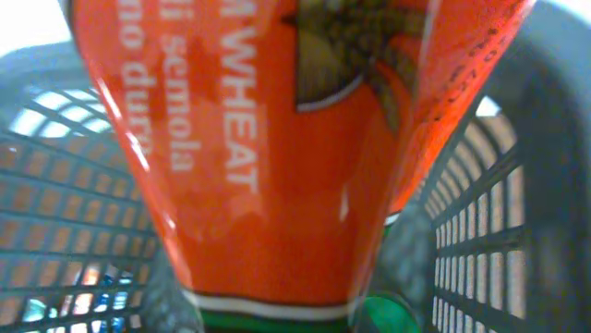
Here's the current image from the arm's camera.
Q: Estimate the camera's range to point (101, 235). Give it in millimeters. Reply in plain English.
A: The camera sees point (101, 235) at a depth of 317mm.
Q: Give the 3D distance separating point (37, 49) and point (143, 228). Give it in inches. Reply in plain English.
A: Between point (37, 49) and point (143, 228), the distance is 8.3in.
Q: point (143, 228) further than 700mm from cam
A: nope
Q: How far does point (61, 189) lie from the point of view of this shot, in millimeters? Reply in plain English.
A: The depth of point (61, 189) is 276mm.
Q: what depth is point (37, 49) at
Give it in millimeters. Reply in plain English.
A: The camera sees point (37, 49) at a depth of 227mm.
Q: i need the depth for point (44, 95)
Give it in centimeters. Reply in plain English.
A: In this image, the depth of point (44, 95) is roughly 24.3cm.
